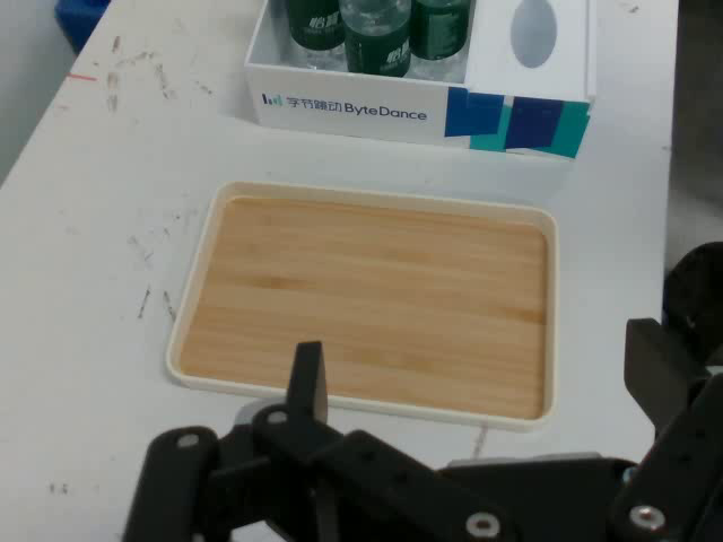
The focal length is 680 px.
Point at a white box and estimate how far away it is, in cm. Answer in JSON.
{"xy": [418, 107], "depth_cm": 60.4}
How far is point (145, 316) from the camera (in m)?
0.57
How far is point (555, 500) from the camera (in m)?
0.11
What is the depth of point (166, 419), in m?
0.53
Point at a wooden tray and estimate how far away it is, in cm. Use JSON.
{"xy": [367, 306], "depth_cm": 56.2}
